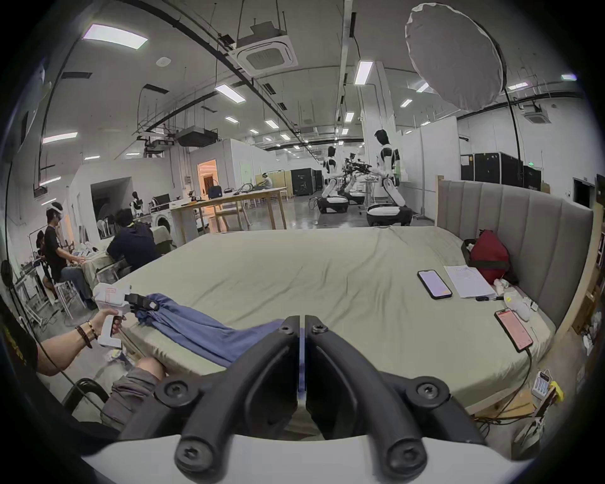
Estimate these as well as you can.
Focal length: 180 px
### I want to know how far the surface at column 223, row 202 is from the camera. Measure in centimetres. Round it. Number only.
216

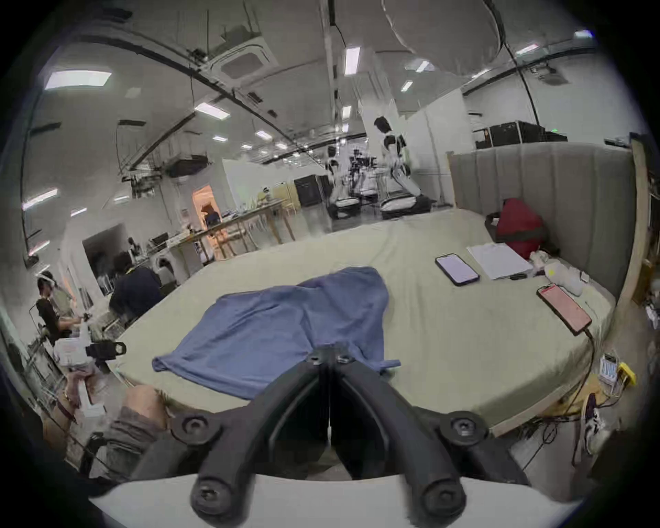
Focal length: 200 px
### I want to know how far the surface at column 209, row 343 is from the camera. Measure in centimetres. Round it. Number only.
46

